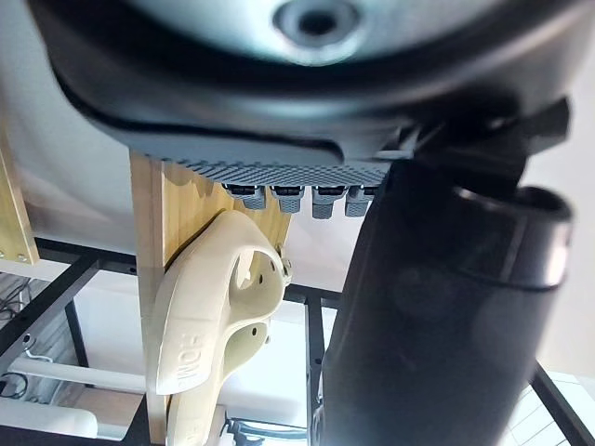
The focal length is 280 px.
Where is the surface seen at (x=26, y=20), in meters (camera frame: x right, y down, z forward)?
(-0.268, -0.205, 0.247)

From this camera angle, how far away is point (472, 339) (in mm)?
49

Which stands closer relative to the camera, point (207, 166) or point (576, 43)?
point (576, 43)

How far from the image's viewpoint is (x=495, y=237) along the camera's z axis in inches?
1.75

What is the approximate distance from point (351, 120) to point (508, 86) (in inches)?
0.91

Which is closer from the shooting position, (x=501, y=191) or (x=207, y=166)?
(x=501, y=191)

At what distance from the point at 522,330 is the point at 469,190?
0.087 feet

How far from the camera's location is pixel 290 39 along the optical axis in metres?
0.039

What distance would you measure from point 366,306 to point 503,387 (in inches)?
1.12

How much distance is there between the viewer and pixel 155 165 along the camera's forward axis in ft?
0.301

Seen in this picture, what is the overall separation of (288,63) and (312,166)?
2.4cm

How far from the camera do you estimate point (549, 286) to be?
0.048 m

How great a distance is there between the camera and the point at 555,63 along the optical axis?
40 millimetres

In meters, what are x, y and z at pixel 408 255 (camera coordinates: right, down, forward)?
(0.019, 0.004, 0.053)

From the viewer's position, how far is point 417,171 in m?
0.050

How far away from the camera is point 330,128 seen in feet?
0.155

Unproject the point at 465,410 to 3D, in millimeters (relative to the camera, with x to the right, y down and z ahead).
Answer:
(28, 31, 50)

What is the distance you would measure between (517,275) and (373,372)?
0.033 meters

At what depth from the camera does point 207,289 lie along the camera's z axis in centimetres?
13.3

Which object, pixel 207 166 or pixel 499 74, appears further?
pixel 207 166

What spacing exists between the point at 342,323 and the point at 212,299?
0.285 ft
